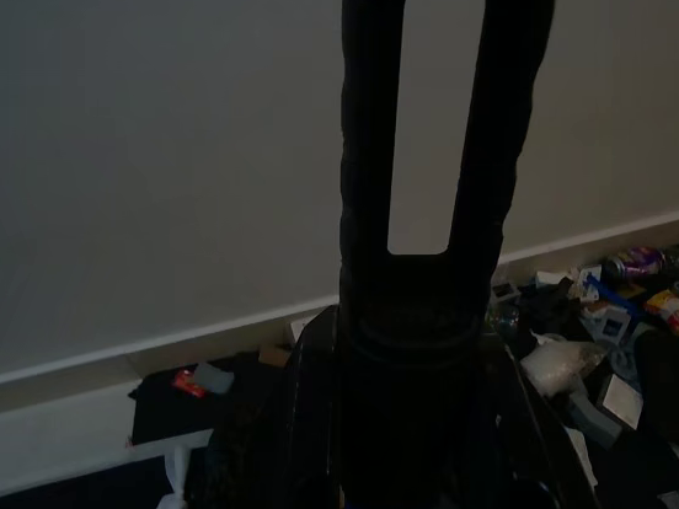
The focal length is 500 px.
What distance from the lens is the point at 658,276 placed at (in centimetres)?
83.5

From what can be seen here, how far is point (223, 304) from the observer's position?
76.8 centimetres

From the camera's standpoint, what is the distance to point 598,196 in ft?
2.558

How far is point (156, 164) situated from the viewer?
585mm

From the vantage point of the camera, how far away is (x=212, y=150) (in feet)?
1.928

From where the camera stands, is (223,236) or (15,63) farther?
(223,236)

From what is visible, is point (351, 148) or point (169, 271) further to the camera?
point (169, 271)

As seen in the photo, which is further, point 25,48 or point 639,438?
point 639,438

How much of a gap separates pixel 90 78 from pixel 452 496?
54.7 cm

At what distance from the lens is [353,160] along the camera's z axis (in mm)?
65

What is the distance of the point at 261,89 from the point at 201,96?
0.213ft

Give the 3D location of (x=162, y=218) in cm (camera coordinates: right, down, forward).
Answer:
(-22.3, -4.6, 63.8)

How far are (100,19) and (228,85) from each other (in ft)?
0.430

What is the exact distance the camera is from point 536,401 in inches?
2.82

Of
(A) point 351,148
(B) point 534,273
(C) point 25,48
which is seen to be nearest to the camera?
(A) point 351,148

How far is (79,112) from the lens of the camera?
52.7cm

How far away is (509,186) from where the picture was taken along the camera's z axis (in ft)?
0.215

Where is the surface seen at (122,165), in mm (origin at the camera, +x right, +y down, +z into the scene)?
(-248, -102, 578)

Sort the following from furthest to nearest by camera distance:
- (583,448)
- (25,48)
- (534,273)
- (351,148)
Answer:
(534,273) → (583,448) → (25,48) → (351,148)

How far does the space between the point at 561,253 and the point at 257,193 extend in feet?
1.715

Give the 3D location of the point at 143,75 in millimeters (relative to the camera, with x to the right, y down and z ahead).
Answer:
(-201, -184, 514)

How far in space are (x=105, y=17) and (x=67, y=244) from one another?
29.2cm

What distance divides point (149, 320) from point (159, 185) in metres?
0.247
